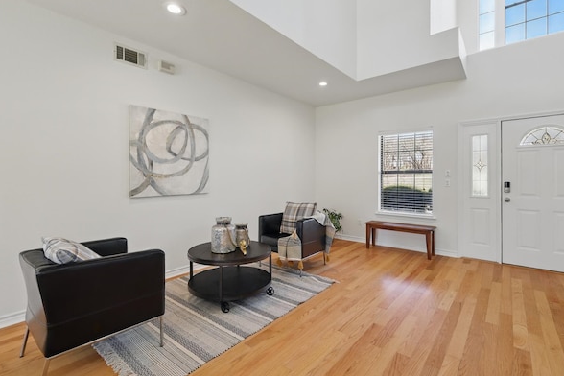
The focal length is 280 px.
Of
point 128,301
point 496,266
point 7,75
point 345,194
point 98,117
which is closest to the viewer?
point 128,301

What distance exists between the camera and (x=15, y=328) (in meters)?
2.39

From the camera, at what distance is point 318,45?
3.49 m

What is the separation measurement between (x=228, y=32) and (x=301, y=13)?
953 millimetres

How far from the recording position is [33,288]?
5.49ft

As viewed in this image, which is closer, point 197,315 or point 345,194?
point 197,315

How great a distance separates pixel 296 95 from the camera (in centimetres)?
517

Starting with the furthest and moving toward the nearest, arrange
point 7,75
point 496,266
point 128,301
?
point 496,266
point 7,75
point 128,301

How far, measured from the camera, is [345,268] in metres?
3.90

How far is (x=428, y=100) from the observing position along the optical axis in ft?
15.1

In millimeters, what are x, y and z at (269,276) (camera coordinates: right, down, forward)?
(-143, 970, 3047)

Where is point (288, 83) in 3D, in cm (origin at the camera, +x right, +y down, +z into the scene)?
(10, -173, 454)

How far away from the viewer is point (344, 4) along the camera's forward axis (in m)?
4.10

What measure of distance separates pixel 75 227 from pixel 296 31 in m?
3.16

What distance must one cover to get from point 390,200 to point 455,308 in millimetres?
2616

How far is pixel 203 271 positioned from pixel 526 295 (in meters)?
3.51

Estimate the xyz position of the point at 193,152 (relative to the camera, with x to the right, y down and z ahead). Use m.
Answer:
(-1.19, -0.48, 3.67)

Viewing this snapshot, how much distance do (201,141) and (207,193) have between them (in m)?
0.73

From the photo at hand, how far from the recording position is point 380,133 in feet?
16.8

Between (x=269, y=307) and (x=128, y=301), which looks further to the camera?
(x=269, y=307)

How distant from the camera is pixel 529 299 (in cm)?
287

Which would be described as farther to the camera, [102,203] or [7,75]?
[102,203]

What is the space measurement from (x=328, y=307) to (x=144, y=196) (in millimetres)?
2386
